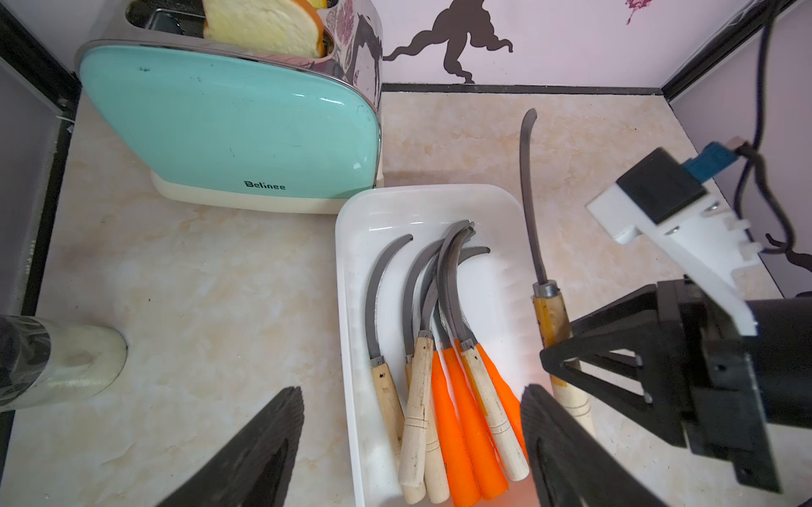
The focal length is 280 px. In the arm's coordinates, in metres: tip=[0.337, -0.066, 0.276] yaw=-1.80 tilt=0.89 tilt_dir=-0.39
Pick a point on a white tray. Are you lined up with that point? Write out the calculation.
White tray: pixel (385, 213)
Going straight down, the gripper lands at: (366, 382)
Offset right in the picture ≈ 0.013 m
Offset up in the picture ≈ 0.189 m
Picture right, in the arm's axes = (cos(yaw), sin(yaw)) = (cos(-1.80), sin(-1.80)) = (-0.227, -0.974)
Picture up, in the arm's axes = (-sin(yaw), cos(yaw)) = (0.974, -0.227)
Move = offset right × picture right + offset up × picture up = 0.013 × (-0.227, -0.974) + 0.189 × (0.974, -0.227) = (0.181, -0.056) m
Target = tip + move = (0.337, -0.066) + (0.181, -0.056) = (0.518, -0.122) m
Distance to move = √(0.181² + (-0.056)²) = 0.189 m
Lined up (within 0.02 m)? 0.189 ≥ 0.02, so no
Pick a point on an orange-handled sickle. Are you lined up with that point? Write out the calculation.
Orange-handled sickle: pixel (463, 481)
Going straight down, the gripper lands at: (366, 382)
Offset right in the picture ≈ 0.104 m
Offset up in the picture ≈ -0.090 m
Picture right, in the arm's axes = (cos(yaw), sin(yaw)) = (cos(-1.80), sin(-1.80)) = (-0.227, -0.974)
Picture up, in the arm's axes = (-sin(yaw), cos(yaw)) = (0.974, -0.227)
Move = offset right × picture right + offset up × picture up = 0.104 × (-0.227, -0.974) + (-0.090) × (0.974, -0.227) = (-0.111, -0.081) m
Target = tip + move = (0.337, -0.066) + (-0.111, -0.081) = (0.226, -0.147) m
Distance to move = √((-0.111)² + (-0.081)²) = 0.137 m
Lined up (within 0.02 m)? 0.137 ≥ 0.02, so no
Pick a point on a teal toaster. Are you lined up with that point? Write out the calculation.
Teal toaster: pixel (252, 131)
Going straight down, the gripper lands at: (366, 382)
Offset right in the picture ≈ -0.119 m
Offset up in the picture ≈ 0.194 m
Picture right, in the arm's axes = (cos(yaw), sin(yaw)) = (cos(-1.80), sin(-1.80)) = (-0.227, -0.974)
Picture up, in the arm's axes = (-sin(yaw), cos(yaw)) = (0.974, -0.227)
Move = offset right × picture right + offset up × picture up = -0.119 × (-0.227, -0.974) + 0.194 × (0.974, -0.227) = (0.216, 0.072) m
Target = tip + move = (0.337, -0.066) + (0.216, 0.072) = (0.553, 0.006) m
Distance to move = √(0.216² + 0.072²) = 0.228 m
Lined up (within 0.02 m)? 0.228 ≥ 0.02, so no
